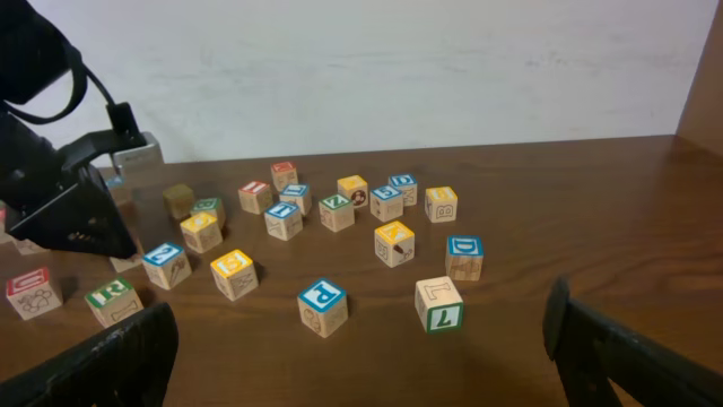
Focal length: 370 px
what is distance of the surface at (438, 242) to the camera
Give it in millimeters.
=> Maybe 404mm.
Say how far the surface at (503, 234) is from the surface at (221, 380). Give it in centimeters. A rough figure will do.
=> They're about 31cm apart.
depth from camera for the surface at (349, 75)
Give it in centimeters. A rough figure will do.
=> Roughly 57cm from the viewpoint.
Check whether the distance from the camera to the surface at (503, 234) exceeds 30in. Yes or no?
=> No
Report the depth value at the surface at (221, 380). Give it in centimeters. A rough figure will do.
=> Around 27cm.
